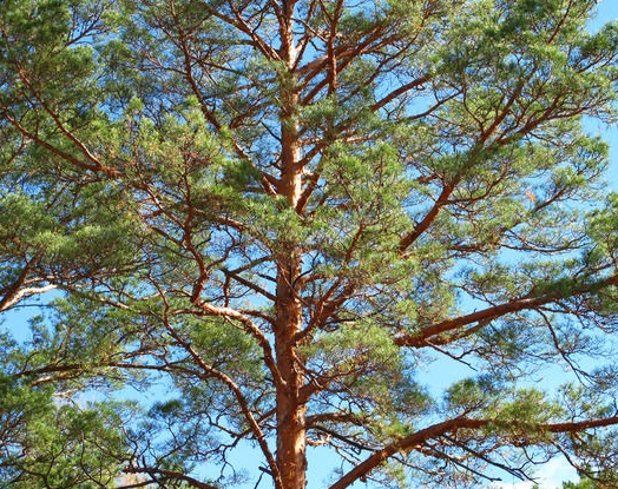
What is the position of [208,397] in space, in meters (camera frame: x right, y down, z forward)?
(-0.81, 1.23, 7.82)

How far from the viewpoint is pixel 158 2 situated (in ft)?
25.8

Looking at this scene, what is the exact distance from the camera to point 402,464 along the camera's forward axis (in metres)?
7.27

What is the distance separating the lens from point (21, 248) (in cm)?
829

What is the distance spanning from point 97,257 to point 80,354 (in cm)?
104

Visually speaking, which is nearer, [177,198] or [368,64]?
[177,198]

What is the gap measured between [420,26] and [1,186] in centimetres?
421

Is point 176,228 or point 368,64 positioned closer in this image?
point 176,228

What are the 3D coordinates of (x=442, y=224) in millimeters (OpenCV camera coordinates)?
(1025, -154, 7499)

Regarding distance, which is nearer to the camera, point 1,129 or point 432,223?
point 432,223

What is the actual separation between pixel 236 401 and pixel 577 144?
10.9 ft

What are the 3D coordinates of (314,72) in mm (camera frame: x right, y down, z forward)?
(46, -1504, 8509)

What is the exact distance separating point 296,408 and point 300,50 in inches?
140

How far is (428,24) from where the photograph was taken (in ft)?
26.9

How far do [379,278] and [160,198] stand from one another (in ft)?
5.52

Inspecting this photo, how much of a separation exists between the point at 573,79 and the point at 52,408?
4.86 m

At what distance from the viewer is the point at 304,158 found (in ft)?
26.4

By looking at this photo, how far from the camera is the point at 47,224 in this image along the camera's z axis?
8.17m

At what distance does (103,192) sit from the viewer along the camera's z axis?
8106mm

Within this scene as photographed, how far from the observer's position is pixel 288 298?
749cm

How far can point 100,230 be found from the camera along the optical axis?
762cm
